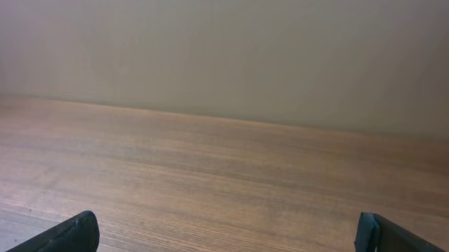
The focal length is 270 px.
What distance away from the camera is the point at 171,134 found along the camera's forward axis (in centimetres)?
58.1

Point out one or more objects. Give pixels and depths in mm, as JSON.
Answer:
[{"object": "plain beige wall", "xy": [234, 43], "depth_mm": 595}]

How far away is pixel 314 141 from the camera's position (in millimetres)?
555

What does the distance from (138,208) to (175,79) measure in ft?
1.215

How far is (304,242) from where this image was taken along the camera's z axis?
12.63 inches

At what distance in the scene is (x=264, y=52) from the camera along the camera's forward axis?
588 millimetres

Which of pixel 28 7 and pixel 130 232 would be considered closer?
pixel 130 232

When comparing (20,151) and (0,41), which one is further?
(0,41)

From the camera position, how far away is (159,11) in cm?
60.9

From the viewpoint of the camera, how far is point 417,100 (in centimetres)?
54.7

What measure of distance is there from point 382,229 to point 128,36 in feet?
2.238

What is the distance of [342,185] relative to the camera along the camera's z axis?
1.371 feet

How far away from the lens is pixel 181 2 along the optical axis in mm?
588

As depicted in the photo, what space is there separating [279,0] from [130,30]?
34.9cm

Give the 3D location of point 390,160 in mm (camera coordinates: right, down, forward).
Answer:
(299, 63, 482)

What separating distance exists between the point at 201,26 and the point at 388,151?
460mm

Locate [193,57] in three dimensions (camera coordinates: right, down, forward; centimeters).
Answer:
(-7.1, -15.9, 63.4)

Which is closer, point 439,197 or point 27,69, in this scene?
point 439,197
